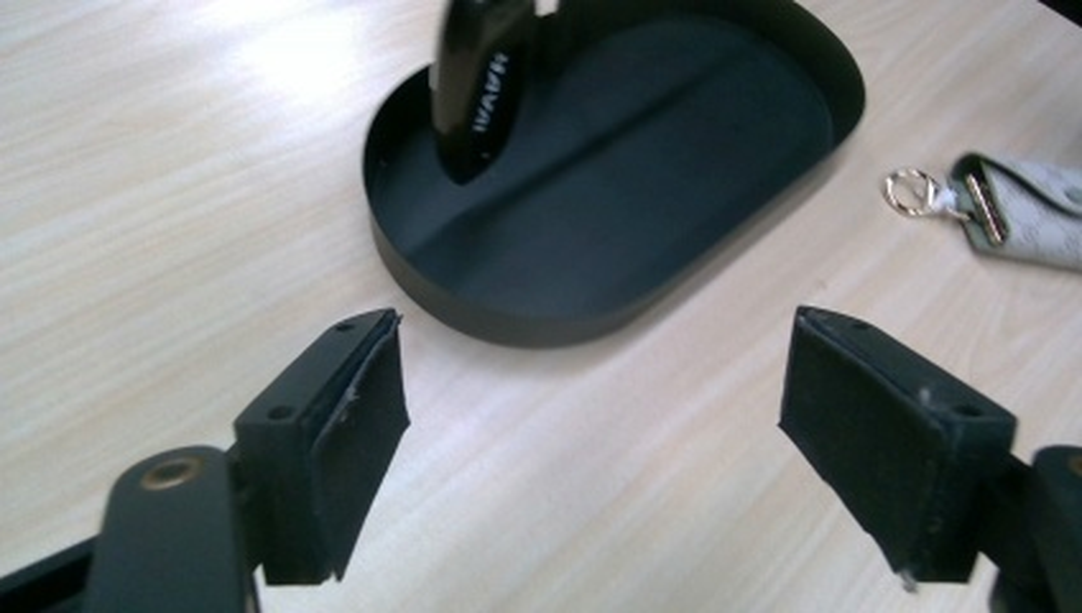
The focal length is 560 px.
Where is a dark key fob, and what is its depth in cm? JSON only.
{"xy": [478, 67], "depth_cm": 18.9}
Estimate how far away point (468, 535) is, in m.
0.20
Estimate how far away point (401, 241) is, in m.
0.25
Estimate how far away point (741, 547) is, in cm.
20.9
